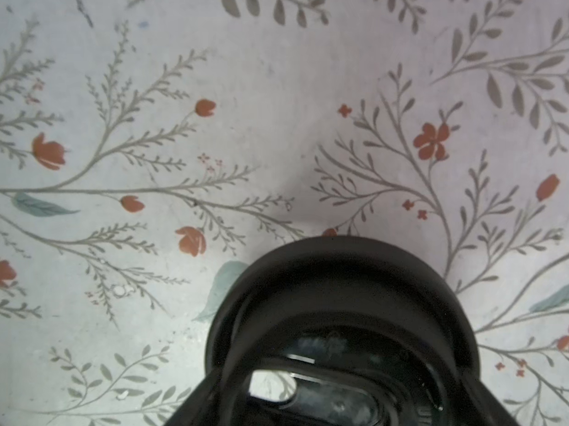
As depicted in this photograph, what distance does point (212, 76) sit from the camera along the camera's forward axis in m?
0.110

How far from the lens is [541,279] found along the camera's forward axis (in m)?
0.110

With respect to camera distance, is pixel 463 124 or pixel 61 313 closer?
pixel 463 124

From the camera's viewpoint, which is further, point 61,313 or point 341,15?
point 61,313

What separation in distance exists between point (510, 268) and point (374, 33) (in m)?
0.100

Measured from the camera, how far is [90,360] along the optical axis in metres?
0.153

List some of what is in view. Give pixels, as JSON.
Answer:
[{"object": "black round plastic lid", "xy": [341, 304]}]

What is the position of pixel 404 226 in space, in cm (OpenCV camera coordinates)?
(4.7, 0.5, 11.4)

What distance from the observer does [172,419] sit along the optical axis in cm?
7.4

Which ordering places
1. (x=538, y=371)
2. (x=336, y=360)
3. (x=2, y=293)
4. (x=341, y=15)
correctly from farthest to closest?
(x=2, y=293), (x=538, y=371), (x=341, y=15), (x=336, y=360)

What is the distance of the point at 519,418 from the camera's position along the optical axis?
0.130 metres

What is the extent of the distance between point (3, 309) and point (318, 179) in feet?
0.461

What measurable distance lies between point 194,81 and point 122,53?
2.4cm

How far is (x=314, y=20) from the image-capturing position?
0.100 metres

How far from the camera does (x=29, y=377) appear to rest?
0.160 meters

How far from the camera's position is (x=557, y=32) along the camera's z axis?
0.087 metres

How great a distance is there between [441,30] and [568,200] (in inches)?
3.05

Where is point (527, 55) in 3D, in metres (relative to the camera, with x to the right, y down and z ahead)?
(0.082, -0.050, 0.090)
